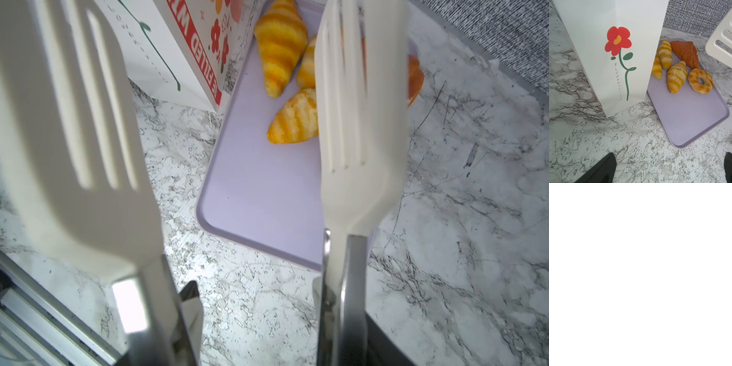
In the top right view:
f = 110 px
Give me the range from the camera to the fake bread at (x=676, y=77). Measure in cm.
35.1 centimeters.
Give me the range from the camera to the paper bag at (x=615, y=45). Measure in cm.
15.6 centimeters.
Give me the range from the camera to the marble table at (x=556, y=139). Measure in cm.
29.2 centimeters.
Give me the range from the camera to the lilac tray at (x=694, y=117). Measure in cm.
33.5 centimeters.
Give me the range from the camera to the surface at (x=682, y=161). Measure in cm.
27.9 centimeters.
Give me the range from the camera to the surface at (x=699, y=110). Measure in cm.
34.8 centimeters.
